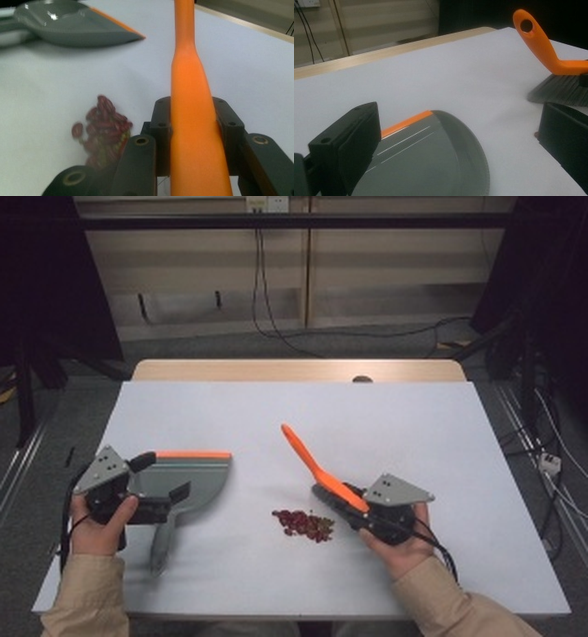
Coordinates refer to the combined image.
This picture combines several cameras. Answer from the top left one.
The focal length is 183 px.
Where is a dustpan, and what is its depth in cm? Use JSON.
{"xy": [71, 25], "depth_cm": 31.2}
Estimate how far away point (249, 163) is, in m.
0.064
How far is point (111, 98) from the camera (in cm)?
19.0
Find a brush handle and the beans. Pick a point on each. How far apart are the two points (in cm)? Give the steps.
Brush handle: pixel (192, 126), depth ≈ 8.2 cm
Beans: pixel (102, 126), depth ≈ 16.1 cm
Gap in the image plane ≈ 7.2 cm
Depth gap = 16.1 - 8.2 = 7.9 cm
Straight-line distance = √(gap in the image plane² + depth gap²) = √(7.2² + 7.9²) = 10.7 cm
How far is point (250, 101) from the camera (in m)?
0.203
